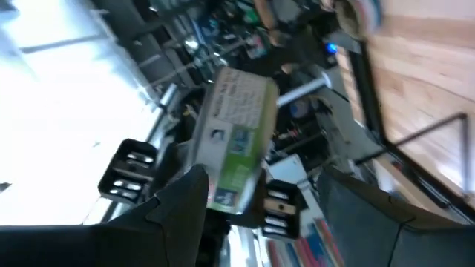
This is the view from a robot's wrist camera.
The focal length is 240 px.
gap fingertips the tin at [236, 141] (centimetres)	3
